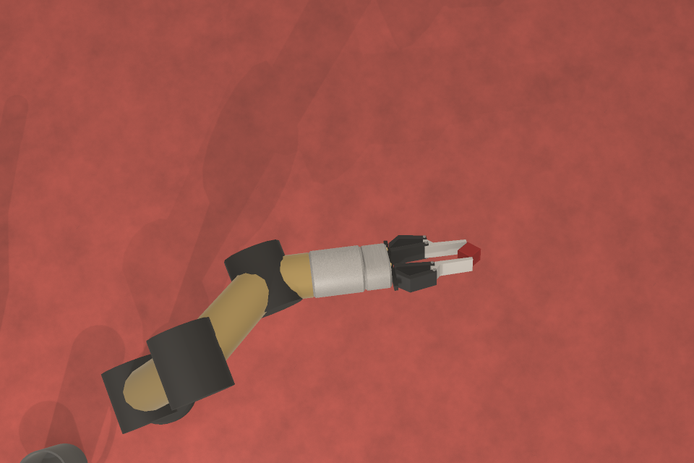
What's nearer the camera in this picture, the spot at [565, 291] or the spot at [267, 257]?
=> the spot at [267, 257]
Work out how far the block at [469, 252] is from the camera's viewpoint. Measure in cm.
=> around 123 cm
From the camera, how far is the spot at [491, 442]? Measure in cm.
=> around 144 cm
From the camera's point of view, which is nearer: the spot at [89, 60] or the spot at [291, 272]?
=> the spot at [291, 272]
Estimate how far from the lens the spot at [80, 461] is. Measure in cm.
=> around 139 cm
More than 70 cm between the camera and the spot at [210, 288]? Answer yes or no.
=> yes
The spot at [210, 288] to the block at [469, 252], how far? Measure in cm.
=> around 49 cm
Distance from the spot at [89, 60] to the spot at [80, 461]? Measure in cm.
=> around 71 cm
